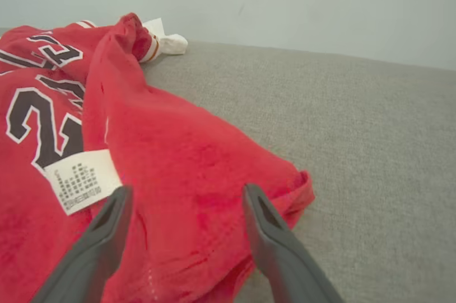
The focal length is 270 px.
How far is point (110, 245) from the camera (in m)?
0.086
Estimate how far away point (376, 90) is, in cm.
24.3
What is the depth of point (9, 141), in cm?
18.9
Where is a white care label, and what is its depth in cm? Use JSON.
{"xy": [83, 176], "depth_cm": 12.4}
